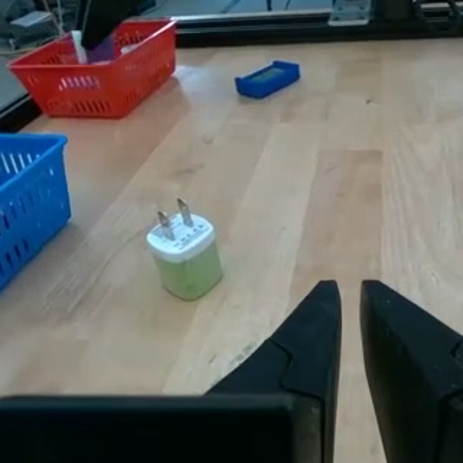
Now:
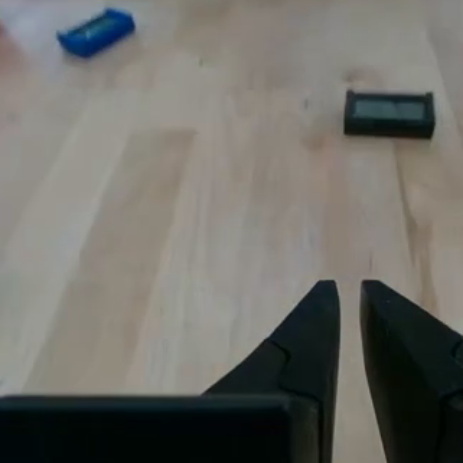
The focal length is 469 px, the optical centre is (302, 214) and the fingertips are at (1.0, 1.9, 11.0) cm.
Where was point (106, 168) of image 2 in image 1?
[304, 177]
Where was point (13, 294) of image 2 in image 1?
[246, 272]
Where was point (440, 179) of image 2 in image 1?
out of view
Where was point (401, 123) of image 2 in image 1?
out of view
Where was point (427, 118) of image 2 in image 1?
out of view
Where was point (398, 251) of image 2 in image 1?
out of view
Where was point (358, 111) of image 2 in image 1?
out of view
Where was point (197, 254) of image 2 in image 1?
[417, 246]
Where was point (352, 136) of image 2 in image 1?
out of view
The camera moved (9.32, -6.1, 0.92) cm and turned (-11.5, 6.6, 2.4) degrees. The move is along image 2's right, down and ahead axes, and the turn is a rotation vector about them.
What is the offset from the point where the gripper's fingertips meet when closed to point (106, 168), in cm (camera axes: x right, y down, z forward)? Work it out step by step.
In image 1: (304, 177)
Lens distortion: small
With the camera's turn undone = (304, 177) rotated by (11.5, -6.6, -2.4) degrees = (245, 80)
Disparity in x = 245 − 106 = 139 px
Pixels from centre = 245 − 302 = -57 px
Depth = (focal length × move right − pixels from centre × move ahead) ÷ disparity = (469 × 9.32 − (-57) × 0.92) ÷ 139 = (4371.08 − (-52.44)) ÷ 139 = 4423.52 ÷ 139 = 31.8 cm
Right of the camera = (x − centre x) × depth ÷ focal length = (106 − 302) × 31.8 ÷ 469 = -13.3 cm
Down from the camera = (y − centre y) × depth ÷ focal length = (168 − 214) × 31.8 ÷ 469 = -3.1 cm
From the fingertips = (right, down, depth) − fingertips = (-13.3, -3.1, 31.8) − (1.0, 1.9, 11.0) = (-14.3, -5.0, 20.8) cm
Would closing now pinch that exact spot? no
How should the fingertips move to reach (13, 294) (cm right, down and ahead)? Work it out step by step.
In image 1: (246, 272)
Lens distortion: small
With the camera's turn undone = (246, 272) rotated by (11.5, -6.6, -2.4) degrees = (191, 181)
Disparity in x = 191 − 13 = 178 px
Pixels from centre = 191 − 302 = -111 px
Depth = (focal length × move right − pixels from centre × move ahead) ÷ disparity = (469 × 9.32 − (-111) × 0.92) ÷ 178 = (4371.08 − (-102.12)) ÷ 178 = 4473.2 ÷ 178 = 25.1 cm
Right of the camera = (x − centre x) × depth ÷ focal length = (13 − 302) × 25.1 ÷ 469 = -15.5 cm
Down from the camera = (y − centre y) × depth ÷ focal length = (294 − 214) × 25.1 ÷ 469 = 4.3 cm
From the fingertips = (right, down, depth) − fingertips = (-15.5, 4.3, 25.1) − (1.0, 1.9, 11.0) = (-16.5, 2.4, 14.1) cm
Would closing now pinch that exact spot? no
